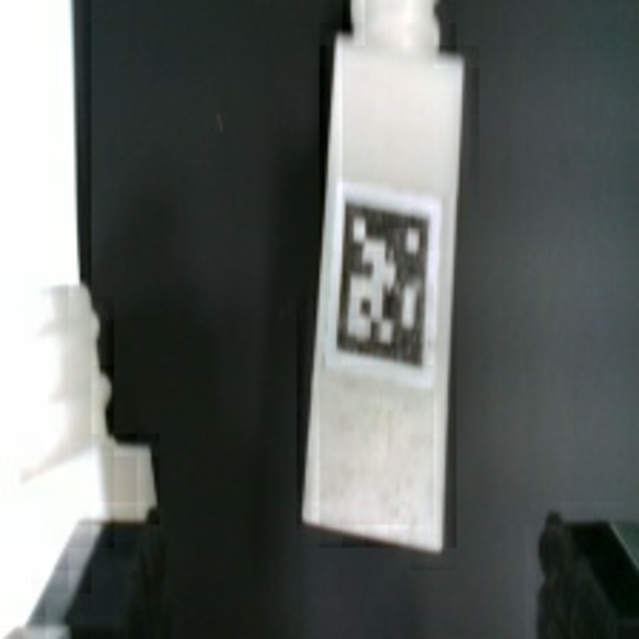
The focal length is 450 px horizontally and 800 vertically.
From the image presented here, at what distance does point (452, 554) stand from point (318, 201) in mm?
68

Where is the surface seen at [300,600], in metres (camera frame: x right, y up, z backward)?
(-0.006, -0.044, -0.123)

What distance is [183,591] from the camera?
0.403 ft

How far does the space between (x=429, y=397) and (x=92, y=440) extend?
0.077 meters

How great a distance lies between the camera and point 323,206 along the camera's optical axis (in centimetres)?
13.3

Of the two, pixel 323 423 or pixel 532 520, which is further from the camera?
pixel 532 520

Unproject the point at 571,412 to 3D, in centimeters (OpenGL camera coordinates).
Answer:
(7.1, -1.6, -12.9)

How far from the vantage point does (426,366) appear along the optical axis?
0.325 ft

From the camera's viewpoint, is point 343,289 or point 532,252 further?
point 532,252

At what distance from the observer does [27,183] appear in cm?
13.1

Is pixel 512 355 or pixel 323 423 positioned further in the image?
pixel 512 355

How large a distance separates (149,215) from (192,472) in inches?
1.73

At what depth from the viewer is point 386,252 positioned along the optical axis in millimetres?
101

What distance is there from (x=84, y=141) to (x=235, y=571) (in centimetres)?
8.3

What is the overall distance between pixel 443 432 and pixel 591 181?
75 millimetres

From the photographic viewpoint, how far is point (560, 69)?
0.138 meters

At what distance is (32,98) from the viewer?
133 mm

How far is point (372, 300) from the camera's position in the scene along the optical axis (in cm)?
10.0

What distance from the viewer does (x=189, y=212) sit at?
0.434 ft

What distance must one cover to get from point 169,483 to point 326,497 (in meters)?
0.052

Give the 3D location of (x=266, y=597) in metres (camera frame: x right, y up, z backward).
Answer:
(-0.016, -0.043, -0.123)
